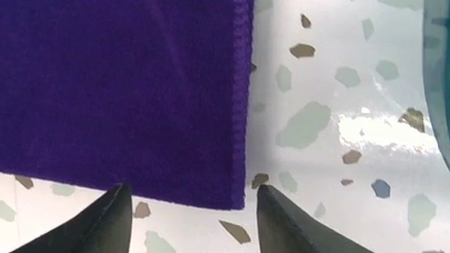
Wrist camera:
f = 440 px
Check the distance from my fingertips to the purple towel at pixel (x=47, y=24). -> 11.1 cm
